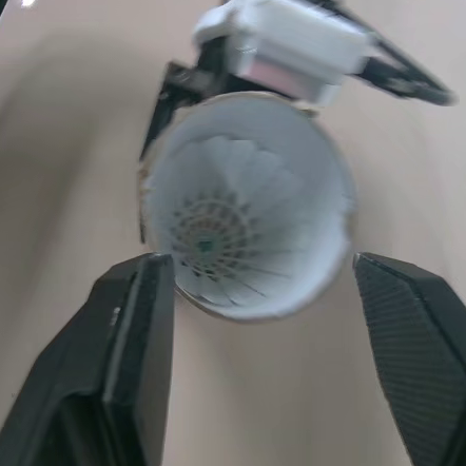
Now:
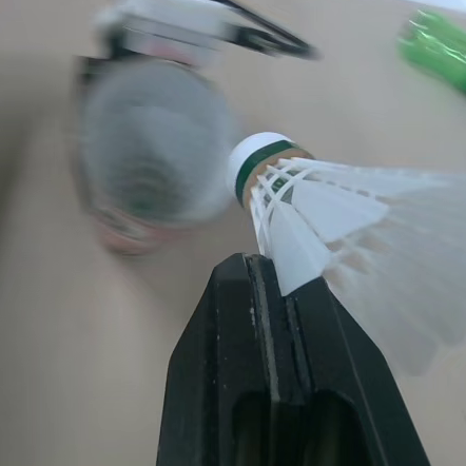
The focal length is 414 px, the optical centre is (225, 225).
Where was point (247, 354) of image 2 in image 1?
on the gripper
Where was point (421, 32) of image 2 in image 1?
out of view
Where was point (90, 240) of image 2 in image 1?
hidden
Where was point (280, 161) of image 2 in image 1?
moved
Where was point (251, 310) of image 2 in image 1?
on the gripper
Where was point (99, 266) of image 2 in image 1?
hidden
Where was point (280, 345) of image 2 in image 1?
on the gripper
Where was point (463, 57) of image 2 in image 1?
out of view
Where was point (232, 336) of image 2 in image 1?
on the gripper
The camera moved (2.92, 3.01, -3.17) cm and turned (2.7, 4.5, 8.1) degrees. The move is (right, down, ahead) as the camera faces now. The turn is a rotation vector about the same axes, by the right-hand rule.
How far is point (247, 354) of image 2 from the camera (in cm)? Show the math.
Same point in image 1: it moves with the camera, so can't triangulate
Estimated depth ≈ 6.0 cm
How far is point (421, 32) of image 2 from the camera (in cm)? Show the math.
Same point in image 1: out of view, so can't triangulate
Estimated depth ≈ 49.0 cm
